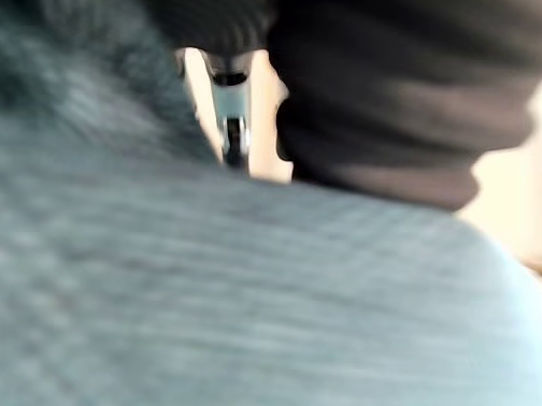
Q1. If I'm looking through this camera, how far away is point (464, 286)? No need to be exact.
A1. ~0.05 m

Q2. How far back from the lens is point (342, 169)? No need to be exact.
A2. ~0.06 m

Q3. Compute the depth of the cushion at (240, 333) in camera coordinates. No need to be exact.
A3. ~0.05 m

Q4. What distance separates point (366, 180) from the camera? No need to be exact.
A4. ~0.06 m

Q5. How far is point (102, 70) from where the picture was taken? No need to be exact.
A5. ~0.07 m

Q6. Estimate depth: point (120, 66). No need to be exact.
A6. ~0.07 m

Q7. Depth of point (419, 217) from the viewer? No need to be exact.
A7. ~0.06 m

